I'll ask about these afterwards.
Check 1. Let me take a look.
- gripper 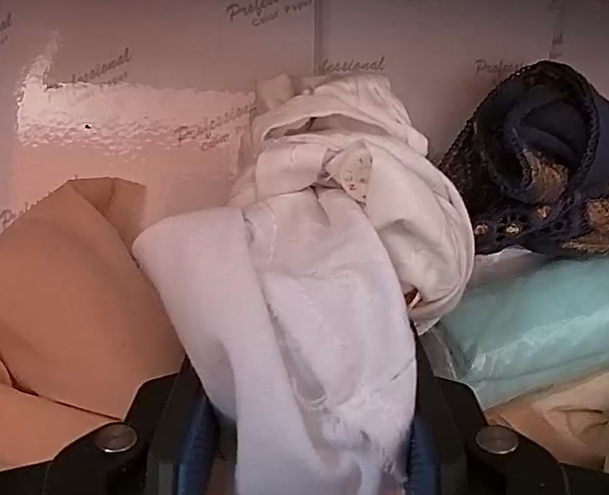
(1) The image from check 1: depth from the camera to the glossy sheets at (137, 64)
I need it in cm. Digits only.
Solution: 16.1
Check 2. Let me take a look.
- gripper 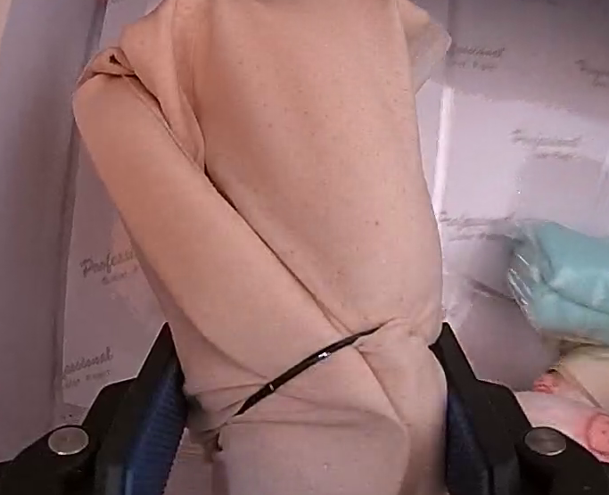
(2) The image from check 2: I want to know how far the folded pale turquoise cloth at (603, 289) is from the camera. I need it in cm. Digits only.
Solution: 18.9
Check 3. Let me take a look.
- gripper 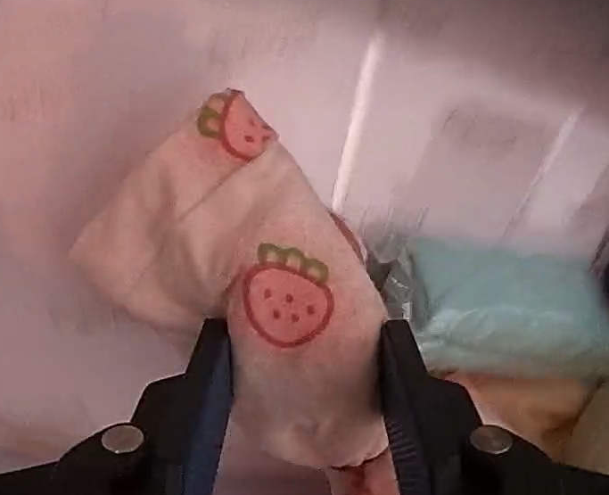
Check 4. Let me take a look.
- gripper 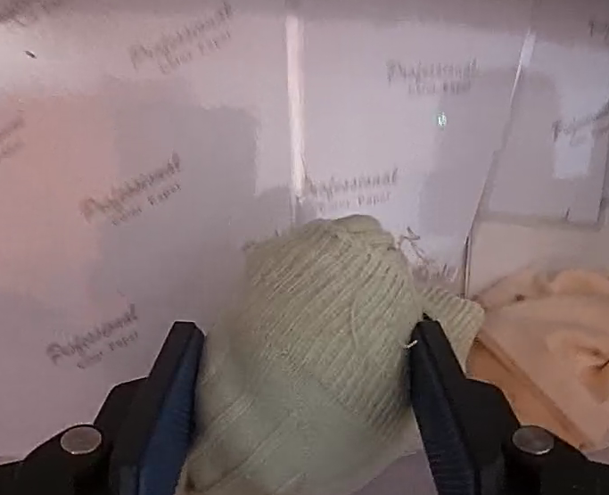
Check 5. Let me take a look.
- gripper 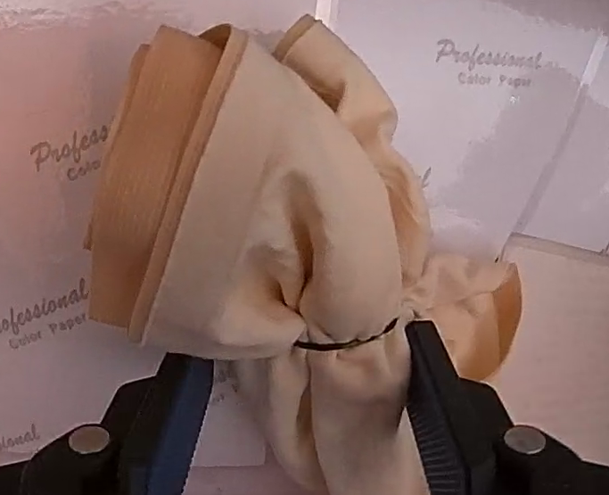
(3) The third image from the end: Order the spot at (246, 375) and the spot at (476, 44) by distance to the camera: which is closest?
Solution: spot at (246, 375)
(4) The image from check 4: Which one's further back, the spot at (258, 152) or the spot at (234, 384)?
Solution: spot at (258, 152)
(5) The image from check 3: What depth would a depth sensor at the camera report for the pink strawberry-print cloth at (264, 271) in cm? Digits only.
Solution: 11.5
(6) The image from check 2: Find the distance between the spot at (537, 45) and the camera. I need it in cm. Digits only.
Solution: 19.5
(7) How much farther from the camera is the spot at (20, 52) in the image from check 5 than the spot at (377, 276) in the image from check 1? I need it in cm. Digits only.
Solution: 2.0
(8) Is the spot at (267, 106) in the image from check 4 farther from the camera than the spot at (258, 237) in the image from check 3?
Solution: Yes.
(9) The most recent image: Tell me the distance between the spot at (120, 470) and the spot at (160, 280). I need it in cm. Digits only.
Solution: 3.2
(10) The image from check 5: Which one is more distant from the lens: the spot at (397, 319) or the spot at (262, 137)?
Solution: spot at (397, 319)
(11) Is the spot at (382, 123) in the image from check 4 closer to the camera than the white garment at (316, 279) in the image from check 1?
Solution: No.
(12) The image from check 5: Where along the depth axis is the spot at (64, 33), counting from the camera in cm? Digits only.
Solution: 12.2
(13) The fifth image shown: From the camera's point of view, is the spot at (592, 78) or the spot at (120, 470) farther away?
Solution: spot at (592, 78)
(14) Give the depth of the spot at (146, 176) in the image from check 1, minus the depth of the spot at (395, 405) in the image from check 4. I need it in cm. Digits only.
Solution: 4.7
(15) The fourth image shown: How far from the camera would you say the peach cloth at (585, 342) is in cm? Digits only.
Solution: 17.3
